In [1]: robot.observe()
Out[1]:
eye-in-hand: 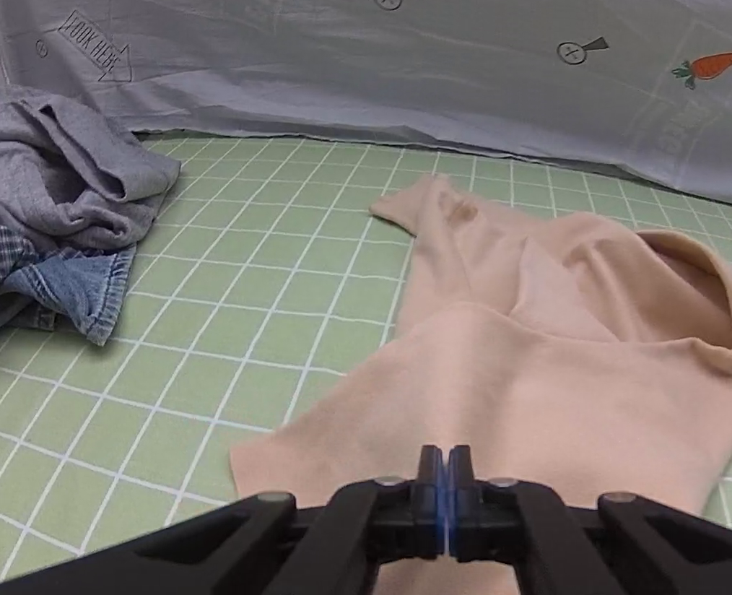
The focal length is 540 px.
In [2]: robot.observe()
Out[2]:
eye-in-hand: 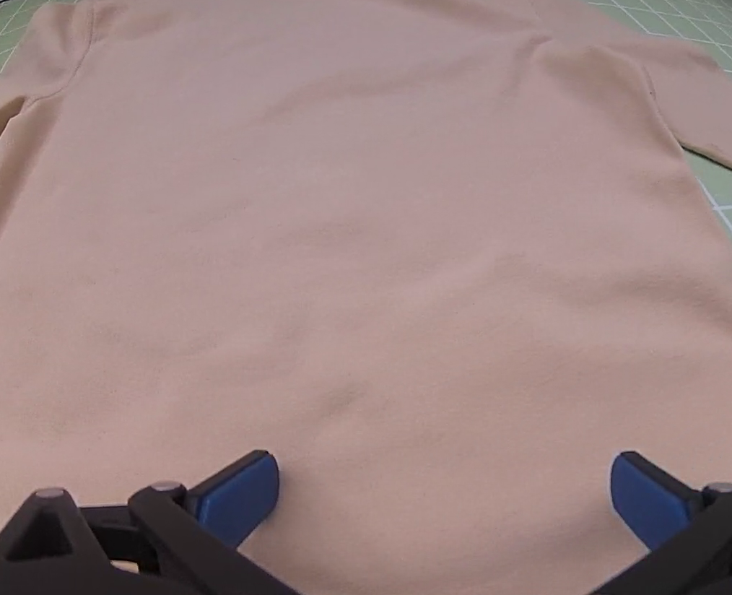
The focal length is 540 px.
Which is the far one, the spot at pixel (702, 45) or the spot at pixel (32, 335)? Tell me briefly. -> The spot at pixel (702, 45), it's more distant.
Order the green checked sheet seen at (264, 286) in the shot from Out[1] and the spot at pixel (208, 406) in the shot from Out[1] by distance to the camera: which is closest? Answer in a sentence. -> The spot at pixel (208, 406) in the shot from Out[1] sits closer.
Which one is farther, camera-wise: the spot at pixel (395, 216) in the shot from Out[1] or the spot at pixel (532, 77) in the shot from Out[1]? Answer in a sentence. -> I think the spot at pixel (532, 77) in the shot from Out[1].
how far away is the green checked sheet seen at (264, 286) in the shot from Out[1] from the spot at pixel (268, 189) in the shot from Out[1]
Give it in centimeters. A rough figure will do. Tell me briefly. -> That's roughly 14 centimetres.
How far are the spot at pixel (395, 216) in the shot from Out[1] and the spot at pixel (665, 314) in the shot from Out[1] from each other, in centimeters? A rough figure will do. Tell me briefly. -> Around 21 centimetres, point to point.
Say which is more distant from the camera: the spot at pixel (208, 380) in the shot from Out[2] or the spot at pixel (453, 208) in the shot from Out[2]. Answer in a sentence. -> The more distant is the spot at pixel (453, 208) in the shot from Out[2].
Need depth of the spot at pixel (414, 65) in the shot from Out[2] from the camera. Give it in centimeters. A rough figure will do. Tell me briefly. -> It's about 28 centimetres away.
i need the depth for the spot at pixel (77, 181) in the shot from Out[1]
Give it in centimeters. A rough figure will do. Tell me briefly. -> Its depth is about 41 centimetres.
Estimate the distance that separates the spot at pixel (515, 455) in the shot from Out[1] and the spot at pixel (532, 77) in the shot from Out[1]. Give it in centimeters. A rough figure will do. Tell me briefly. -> Close to 42 centimetres.
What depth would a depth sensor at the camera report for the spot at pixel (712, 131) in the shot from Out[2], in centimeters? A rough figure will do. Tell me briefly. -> Around 27 centimetres.
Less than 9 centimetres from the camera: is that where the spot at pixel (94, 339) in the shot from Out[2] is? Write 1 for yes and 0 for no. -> 0
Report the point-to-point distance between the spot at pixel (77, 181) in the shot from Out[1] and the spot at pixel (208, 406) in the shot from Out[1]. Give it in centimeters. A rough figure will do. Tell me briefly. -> It comes to 27 centimetres.
